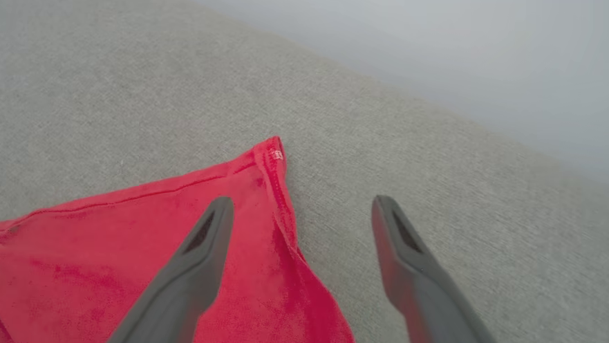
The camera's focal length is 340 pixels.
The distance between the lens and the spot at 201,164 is 26.4cm.
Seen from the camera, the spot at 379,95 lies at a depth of 31.5cm.
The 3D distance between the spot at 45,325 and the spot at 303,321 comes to 15.6cm.
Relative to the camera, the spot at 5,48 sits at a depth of 34.3cm.
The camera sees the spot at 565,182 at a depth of 27.4cm.
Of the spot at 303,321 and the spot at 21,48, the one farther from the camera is the spot at 21,48.
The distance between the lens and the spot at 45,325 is 20.3cm.
